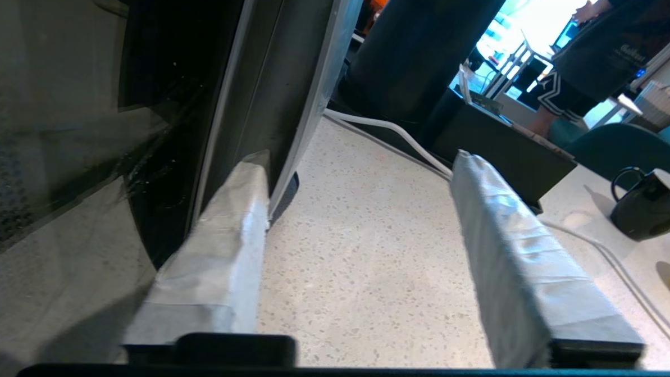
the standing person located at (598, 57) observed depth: 1.553 m
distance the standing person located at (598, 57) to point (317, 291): 1.835 m
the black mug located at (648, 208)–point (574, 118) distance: 1.363 m
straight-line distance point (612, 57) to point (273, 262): 1.855 m
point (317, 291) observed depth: 0.282 m
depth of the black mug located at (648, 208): 0.553 m
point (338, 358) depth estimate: 0.251 m
